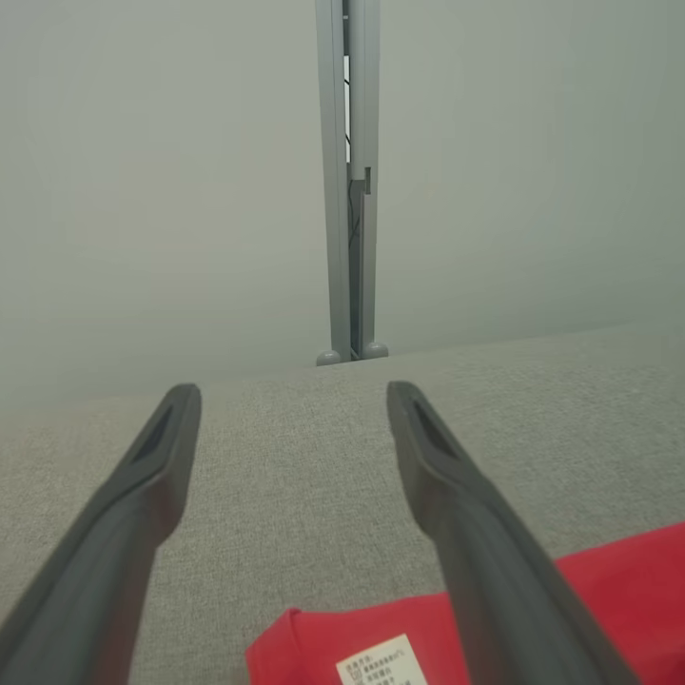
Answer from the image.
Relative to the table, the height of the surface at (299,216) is 0.102 m.
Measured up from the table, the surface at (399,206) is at 0.099 m.
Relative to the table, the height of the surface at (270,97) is 0.244 m.
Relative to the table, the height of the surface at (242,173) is 0.163 m.
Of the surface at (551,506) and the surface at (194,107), the surface at (551,506) is lower.
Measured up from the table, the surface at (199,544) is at 0.000 m.
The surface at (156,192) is 0.151 m above the table.
